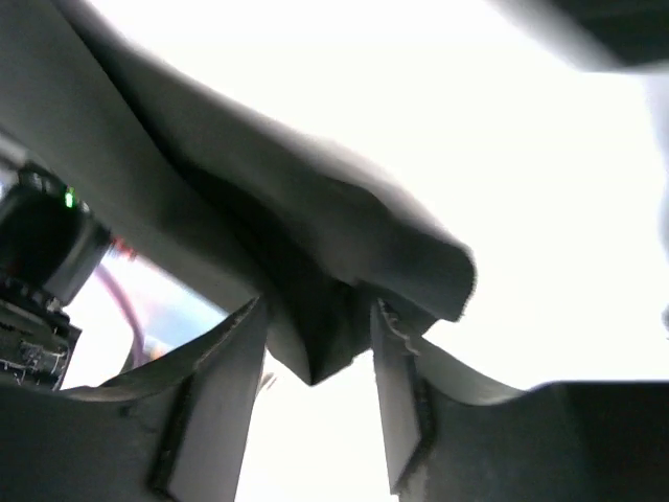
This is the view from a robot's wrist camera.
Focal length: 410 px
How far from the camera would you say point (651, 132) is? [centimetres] 10.3 cm.
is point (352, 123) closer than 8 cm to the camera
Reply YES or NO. NO.
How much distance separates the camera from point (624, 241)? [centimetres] 13.9 cm.
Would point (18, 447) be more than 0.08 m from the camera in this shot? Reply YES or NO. NO.
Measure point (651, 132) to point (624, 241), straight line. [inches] 1.9 in.
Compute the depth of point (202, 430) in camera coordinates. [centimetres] 7.6 cm.
